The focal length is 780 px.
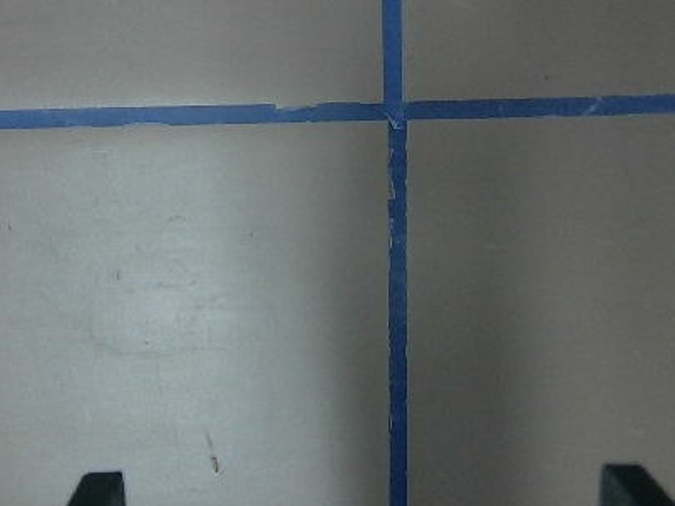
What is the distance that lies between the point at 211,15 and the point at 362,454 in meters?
0.255

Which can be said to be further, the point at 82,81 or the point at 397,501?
the point at 397,501

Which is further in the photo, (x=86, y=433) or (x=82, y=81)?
(x=86, y=433)

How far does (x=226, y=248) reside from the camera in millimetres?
421

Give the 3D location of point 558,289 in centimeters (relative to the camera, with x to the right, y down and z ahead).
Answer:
(12.0, 1.9, 43.2)

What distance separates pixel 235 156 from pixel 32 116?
0.361ft

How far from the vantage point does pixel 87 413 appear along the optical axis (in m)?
0.435

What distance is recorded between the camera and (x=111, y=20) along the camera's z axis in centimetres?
39.6

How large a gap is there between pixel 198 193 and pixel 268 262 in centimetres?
5.3

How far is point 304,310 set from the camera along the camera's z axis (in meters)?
0.429

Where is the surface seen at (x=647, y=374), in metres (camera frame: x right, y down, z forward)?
(0.171, 0.067, 0.444)

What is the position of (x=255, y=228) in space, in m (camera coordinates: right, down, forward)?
(-0.045, -0.013, 0.419)

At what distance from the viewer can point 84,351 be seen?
428mm

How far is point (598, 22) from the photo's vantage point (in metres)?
0.407

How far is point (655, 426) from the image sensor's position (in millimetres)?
449

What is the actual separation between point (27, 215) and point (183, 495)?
180mm

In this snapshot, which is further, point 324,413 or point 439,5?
point 324,413

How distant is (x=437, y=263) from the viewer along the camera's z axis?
0.427 meters

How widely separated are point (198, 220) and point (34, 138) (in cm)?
9.8

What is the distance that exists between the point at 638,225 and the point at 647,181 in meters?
0.024

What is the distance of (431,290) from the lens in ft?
1.410
